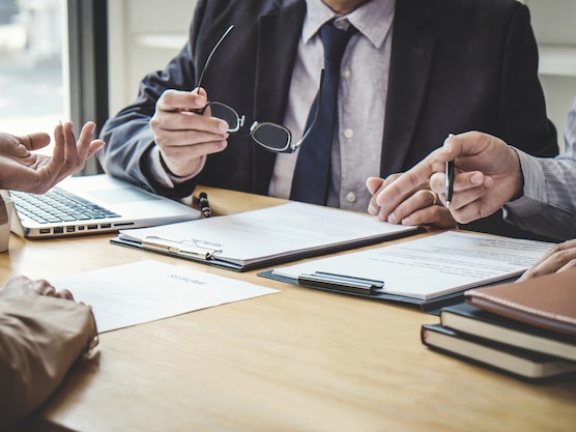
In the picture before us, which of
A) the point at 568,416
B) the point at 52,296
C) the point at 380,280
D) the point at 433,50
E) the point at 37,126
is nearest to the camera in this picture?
the point at 568,416

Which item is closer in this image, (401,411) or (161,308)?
(401,411)

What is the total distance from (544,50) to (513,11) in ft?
1.62

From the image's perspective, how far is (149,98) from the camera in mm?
2006

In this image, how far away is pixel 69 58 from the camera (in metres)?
3.06

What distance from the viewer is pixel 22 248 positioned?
132 cm

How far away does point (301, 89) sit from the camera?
1.93 metres

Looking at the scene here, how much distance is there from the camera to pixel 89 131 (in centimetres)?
128

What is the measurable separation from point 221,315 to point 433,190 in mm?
573

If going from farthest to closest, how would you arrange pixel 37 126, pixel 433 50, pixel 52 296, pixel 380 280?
pixel 37 126 > pixel 433 50 > pixel 380 280 > pixel 52 296

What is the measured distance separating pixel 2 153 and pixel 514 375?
81 centimetres

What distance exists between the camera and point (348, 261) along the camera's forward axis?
1236mm

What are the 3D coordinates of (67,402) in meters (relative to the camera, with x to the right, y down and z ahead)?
(-0.21, 0.18, 0.75)

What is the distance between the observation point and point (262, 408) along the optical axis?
75cm

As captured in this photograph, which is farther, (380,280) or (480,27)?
(480,27)

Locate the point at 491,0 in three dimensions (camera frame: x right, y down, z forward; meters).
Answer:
(0.48, -0.51, 1.89)

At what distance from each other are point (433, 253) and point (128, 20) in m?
2.13

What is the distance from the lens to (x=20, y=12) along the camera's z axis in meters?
2.89

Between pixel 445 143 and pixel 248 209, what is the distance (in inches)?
17.6

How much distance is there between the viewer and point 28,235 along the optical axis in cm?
137

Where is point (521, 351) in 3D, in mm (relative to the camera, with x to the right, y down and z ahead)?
(239, 139, 809)

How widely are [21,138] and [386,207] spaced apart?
0.68 m

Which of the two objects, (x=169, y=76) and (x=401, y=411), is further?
(x=169, y=76)
